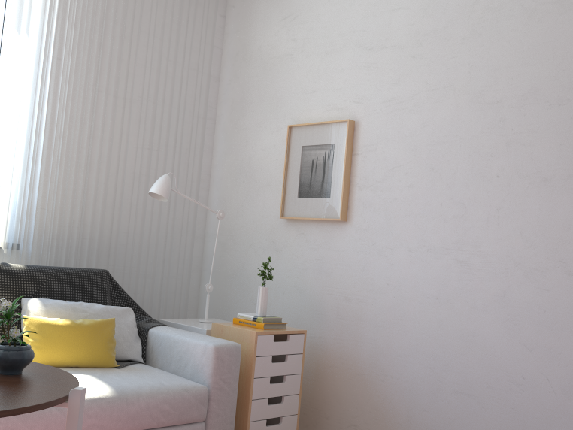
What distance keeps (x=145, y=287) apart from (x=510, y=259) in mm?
2013

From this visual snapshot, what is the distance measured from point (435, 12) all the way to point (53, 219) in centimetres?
214

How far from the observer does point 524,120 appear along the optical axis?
285cm

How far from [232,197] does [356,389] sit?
1400mm

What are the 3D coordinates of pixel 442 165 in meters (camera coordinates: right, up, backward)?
(0.72, 0.23, -3.09)

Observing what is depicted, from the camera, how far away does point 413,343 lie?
3.09 m

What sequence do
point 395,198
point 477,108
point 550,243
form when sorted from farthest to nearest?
1. point 395,198
2. point 477,108
3. point 550,243

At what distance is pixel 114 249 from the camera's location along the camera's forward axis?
3610 mm

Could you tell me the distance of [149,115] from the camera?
12.4 feet

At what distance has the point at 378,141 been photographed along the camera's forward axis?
3353 millimetres

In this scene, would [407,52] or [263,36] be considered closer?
[407,52]

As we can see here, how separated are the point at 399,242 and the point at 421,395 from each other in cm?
71

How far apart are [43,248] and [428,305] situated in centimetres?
190

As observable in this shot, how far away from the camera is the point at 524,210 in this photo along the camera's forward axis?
9.22ft

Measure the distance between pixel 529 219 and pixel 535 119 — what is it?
0.42 meters

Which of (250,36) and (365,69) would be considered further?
(250,36)

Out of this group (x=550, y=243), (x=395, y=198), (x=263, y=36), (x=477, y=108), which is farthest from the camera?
(x=263, y=36)

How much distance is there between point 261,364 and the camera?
3.01 meters

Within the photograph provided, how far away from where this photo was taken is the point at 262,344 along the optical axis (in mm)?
3016

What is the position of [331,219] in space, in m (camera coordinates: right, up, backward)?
(0.23, -0.02, -3.44)

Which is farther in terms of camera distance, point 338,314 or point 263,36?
point 263,36

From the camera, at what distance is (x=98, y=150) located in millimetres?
3525

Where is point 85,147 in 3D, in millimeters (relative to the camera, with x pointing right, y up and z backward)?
(-1058, 354, -3477)
